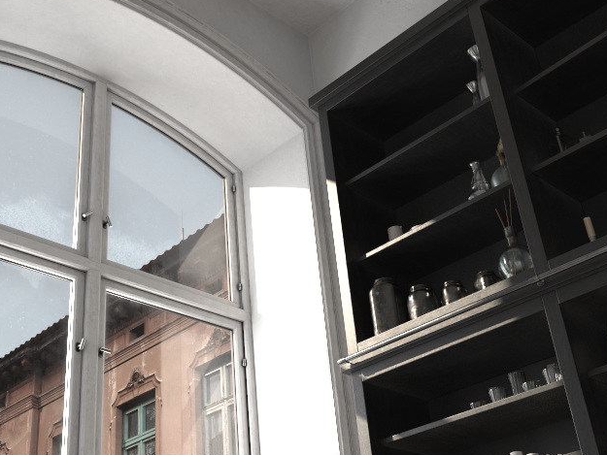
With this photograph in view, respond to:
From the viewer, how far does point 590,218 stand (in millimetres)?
2882

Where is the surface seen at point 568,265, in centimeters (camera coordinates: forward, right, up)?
(265, 79, -11)

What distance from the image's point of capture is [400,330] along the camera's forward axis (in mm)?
3120

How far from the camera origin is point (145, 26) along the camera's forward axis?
12.6 ft

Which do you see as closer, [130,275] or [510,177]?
[510,177]

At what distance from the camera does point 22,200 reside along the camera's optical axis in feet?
11.5

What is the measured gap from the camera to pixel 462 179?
11.9ft

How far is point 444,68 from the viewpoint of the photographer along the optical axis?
3.63m

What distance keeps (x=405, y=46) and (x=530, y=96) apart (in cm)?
59

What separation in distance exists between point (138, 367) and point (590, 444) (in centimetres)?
185

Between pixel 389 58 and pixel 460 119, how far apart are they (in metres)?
0.47

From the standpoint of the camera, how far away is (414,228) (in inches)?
137

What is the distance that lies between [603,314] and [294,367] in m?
1.46

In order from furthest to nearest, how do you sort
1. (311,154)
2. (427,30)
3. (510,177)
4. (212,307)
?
(311,154) > (212,307) > (427,30) > (510,177)

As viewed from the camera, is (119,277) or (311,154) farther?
(311,154)

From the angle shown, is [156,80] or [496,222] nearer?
[496,222]

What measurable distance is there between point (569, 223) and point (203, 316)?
1.71m

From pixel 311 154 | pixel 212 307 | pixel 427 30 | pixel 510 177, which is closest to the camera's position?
pixel 510 177

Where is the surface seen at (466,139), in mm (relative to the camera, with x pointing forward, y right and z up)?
(3433, 634, 345)

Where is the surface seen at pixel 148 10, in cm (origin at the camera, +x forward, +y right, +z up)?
(380, -69, 97)

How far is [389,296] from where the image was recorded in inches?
128

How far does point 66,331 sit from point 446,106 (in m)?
1.88

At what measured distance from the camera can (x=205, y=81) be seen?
13.6ft
